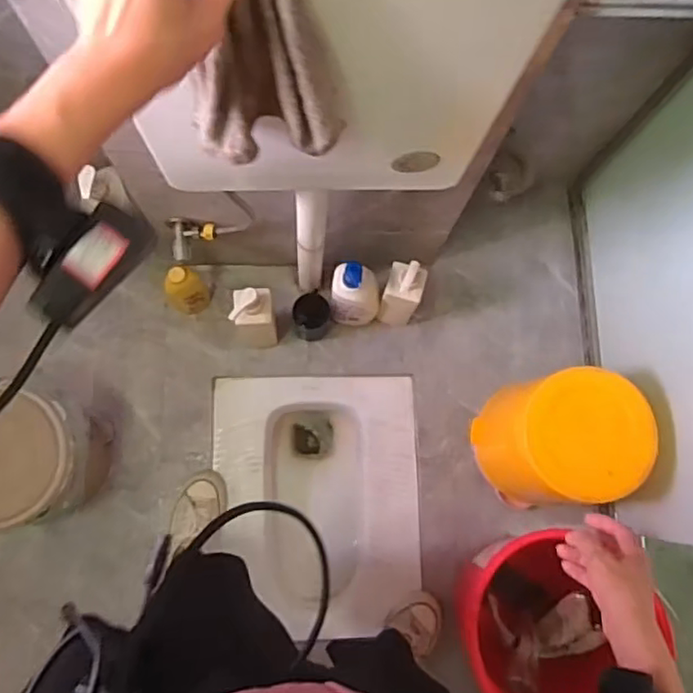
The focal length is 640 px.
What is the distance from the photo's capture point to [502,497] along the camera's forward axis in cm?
136.1

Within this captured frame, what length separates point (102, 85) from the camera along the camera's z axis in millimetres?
320

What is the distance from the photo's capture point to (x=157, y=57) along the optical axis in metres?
0.34

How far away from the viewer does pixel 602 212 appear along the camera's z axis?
127.8 cm

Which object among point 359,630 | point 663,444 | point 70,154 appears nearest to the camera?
point 70,154

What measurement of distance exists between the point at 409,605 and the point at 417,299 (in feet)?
2.03

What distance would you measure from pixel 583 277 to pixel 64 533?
124.9 cm

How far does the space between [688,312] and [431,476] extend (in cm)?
60.4

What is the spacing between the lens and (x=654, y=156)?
1.09m

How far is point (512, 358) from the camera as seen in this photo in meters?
1.43

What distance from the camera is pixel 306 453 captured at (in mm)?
1526

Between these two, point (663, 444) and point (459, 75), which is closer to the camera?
point (459, 75)

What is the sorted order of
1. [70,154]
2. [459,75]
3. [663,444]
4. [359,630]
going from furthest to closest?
[359,630] → [663,444] → [459,75] → [70,154]

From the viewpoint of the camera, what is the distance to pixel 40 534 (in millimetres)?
1273

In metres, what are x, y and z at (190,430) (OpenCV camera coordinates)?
(-0.335, 0.180, 1.363)

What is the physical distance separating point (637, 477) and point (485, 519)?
37.7 centimetres

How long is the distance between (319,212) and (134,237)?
687mm

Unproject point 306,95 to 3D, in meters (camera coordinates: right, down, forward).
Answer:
(-0.034, -0.209, 0.529)

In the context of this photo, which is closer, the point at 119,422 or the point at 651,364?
the point at 651,364

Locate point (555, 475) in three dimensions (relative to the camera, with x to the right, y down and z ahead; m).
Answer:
(0.352, 0.217, 1.072)

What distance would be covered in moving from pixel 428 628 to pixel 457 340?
599mm

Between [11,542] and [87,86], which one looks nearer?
[87,86]

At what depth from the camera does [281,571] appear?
1.36m
